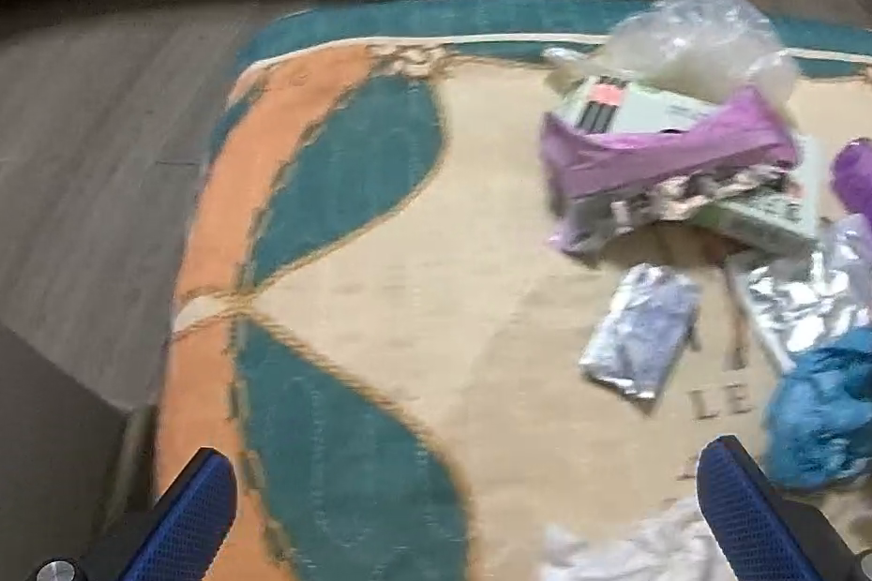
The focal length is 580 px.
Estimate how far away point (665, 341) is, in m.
0.214
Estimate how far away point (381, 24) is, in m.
0.313
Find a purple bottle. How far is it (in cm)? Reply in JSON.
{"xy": [867, 184], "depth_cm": 24.3}
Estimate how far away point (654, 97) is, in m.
0.268
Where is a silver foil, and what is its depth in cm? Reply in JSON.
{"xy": [633, 349], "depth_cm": 21.2}
